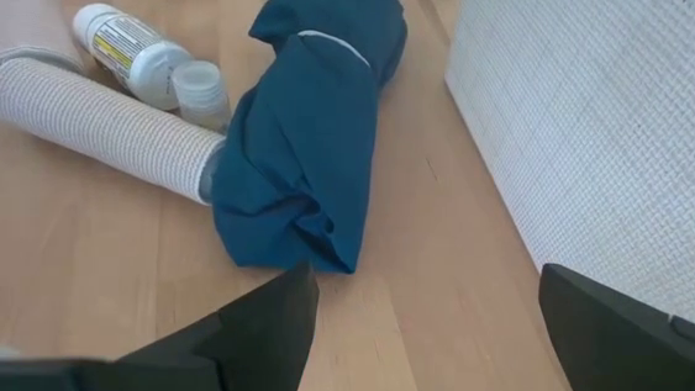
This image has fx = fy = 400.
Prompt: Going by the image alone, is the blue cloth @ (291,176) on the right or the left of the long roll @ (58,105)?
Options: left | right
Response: right

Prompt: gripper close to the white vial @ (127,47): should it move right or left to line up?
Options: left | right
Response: left

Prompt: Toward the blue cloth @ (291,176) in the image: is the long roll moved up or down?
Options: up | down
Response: down

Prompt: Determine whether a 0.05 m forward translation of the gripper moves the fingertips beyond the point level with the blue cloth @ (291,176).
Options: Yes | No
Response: No

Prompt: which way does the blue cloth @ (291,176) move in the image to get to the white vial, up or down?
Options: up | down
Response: up

